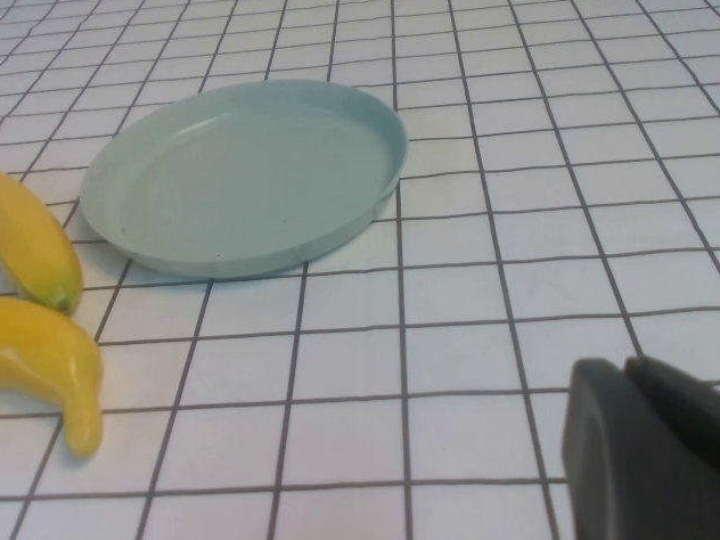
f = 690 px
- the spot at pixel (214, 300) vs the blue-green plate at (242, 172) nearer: the spot at pixel (214, 300)
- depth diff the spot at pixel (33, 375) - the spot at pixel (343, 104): -15.6cm
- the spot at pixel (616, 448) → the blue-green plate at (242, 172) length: 34.1cm
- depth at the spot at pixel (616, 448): 8.7cm
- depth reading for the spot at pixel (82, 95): 51.4cm
